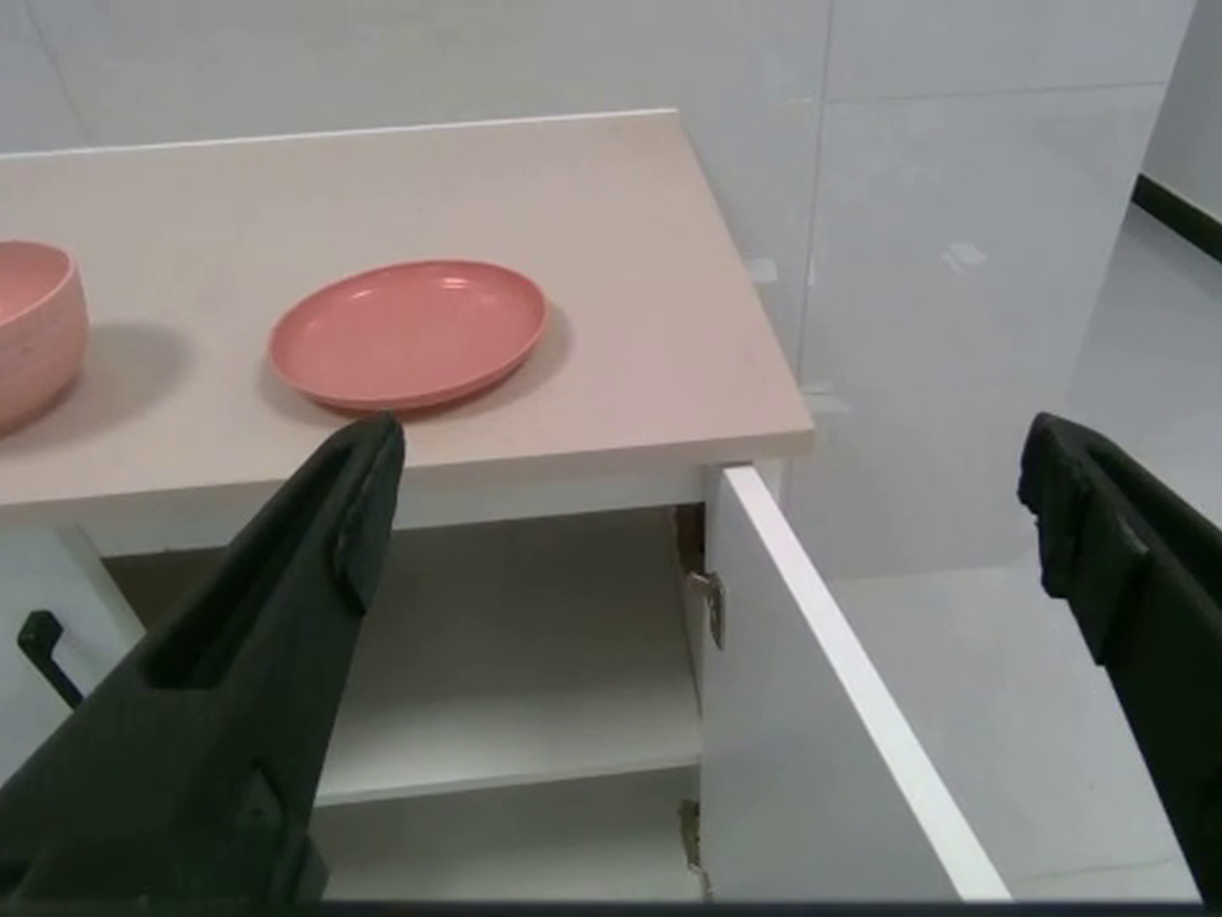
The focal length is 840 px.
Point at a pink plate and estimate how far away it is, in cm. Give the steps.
Location: (418, 329)
Opposite edges: (270, 348), (543, 323)
Apparent size = sqrt((543 - 270)^2 + (348 - 323)^2) = 274 px
Real size ≈ 16.4 cm
Depth = focal length * real size / apparent size = 840 * 16.4 / 274 = 50.3 cm
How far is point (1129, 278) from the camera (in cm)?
193.5
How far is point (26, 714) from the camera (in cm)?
54.2
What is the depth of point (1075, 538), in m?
0.11
